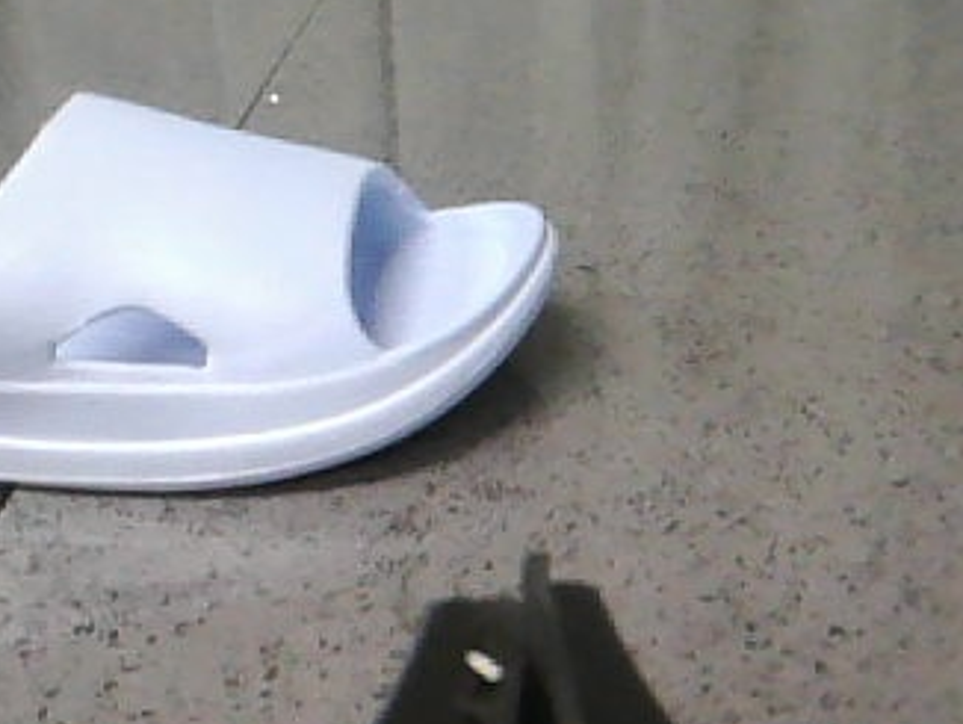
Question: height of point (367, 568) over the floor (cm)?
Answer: 0.0 centimeters

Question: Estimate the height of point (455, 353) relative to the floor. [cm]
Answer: 2.3 centimeters

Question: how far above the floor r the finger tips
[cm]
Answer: 8.5 centimeters

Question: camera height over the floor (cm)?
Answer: 16.4 centimeters

